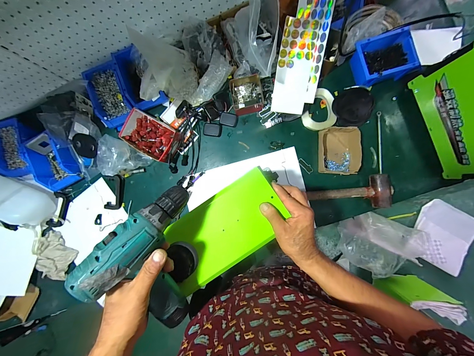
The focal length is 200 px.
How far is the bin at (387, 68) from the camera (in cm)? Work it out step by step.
Endpoints: (350, 67), (415, 48)
Physical size ~ 19.9 cm
Apparent size = sqrt((415 - 350)**2 + (67 - 48)**2) = 68 px
Depth = focal length * physical size / apparent size = 200 * 19.9 / 68 = 58.5 cm
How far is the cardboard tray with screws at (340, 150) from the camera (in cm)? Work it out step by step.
Endpoints: (340, 127), (340, 174)
Physical size ~ 14.5 cm
Apparent size = 174 - 127 = 47 px
Depth = focal length * physical size / apparent size = 200 * 14.5 / 47 = 61.7 cm
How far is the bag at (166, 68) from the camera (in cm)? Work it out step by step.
Endpoints: (148, 35), (148, 100)
Physical size ~ 18.6 cm
Apparent size = 100 - 35 = 65 px
Depth = focal length * physical size / apparent size = 200 * 18.6 / 65 = 57.2 cm
